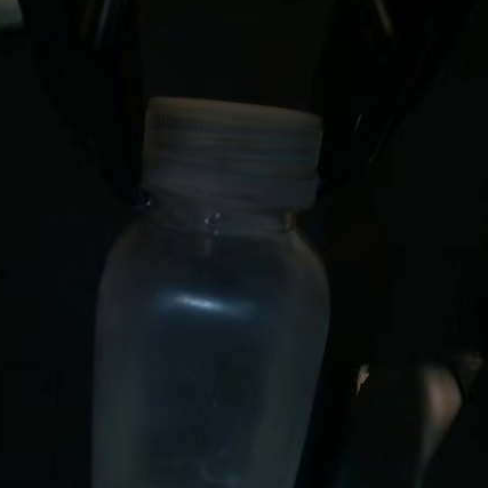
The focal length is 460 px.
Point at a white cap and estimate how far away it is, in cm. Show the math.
Position in the image: (240, 156)
Edge pixels: (144, 145), (317, 163)
Apparent size = sqrt((317 - 144)^2 + (163 - 145)^2) = 174 px
Physical size ≈ 3.1 cm
Depth = focal length * physical size / apparent size = 460 * 3.1 / 174 = 8.2 cm
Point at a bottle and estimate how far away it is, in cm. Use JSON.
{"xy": [213, 304], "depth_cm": 9.1}
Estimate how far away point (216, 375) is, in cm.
9.7
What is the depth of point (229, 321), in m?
0.092
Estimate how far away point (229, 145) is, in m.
0.079
